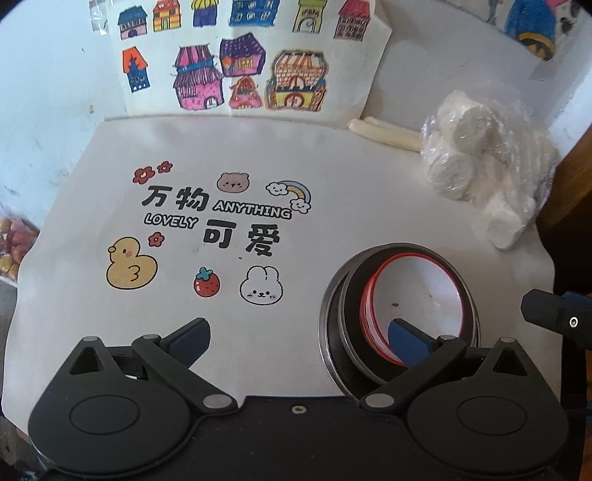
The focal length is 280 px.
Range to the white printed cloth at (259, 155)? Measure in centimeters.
34.5

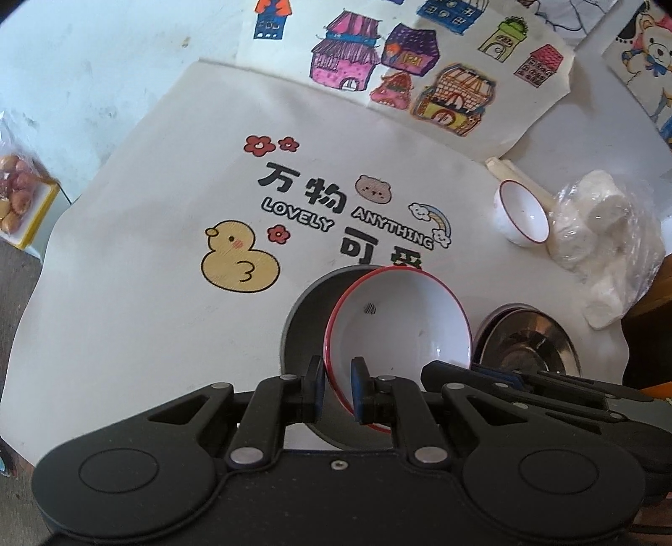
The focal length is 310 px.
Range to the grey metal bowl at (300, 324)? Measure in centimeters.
17.8

